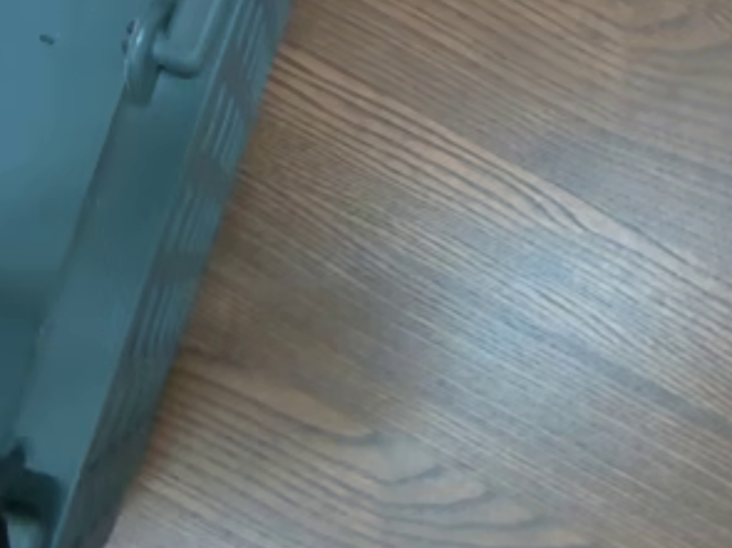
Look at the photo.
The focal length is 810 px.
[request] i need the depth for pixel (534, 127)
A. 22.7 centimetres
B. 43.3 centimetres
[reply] B. 43.3 centimetres
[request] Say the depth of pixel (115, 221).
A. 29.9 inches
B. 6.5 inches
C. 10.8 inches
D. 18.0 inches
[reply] B. 6.5 inches
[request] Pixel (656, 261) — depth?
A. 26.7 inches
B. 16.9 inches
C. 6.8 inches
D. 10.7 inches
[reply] B. 16.9 inches
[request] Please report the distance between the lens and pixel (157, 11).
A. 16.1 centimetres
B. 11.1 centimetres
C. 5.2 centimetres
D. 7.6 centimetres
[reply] A. 16.1 centimetres
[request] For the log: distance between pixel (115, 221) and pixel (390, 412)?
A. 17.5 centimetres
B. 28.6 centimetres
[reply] B. 28.6 centimetres
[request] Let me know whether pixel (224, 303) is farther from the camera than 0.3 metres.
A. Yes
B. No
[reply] A. Yes
